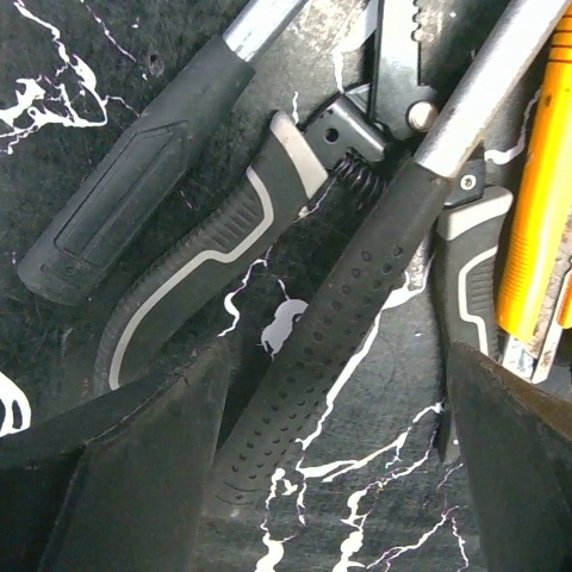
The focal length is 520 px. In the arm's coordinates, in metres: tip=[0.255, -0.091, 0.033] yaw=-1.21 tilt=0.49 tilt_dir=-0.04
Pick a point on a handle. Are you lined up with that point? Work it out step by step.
Handle: at (94, 227)
Spot straight below the gripper: (335, 352)
Gap right in the image ≈ -0.059 m
Gap up in the image ≈ 0.039 m
Image right, in the arm's axes = (cos(yaw), sin(yaw)) = (cos(-1.21), sin(-1.21)) = (0.353, -0.936)
Image up, in the arm's axes = (-sin(yaw), cos(yaw)) = (0.936, 0.353)
Move = gap right × image right + gap up × image up = -0.059 × (0.353, -0.936) + 0.039 × (0.936, 0.353) = (0.016, 0.069) m
Goal = tip + move = (0.255, -0.091) + (0.016, 0.069) = (0.271, -0.022) m
Length of the move = √(0.016² + 0.069²) = 0.071 m
Lined up (within 0.02 m)? 0.071 ≥ 0.02, so no
